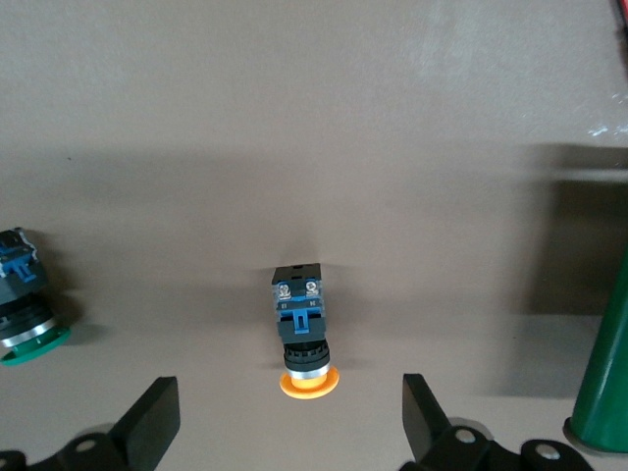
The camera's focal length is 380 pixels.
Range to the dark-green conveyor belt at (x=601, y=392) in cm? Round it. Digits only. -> 21
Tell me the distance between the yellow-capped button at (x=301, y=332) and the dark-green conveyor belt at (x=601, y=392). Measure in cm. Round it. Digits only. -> 17
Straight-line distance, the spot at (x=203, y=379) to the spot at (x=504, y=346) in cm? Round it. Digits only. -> 22
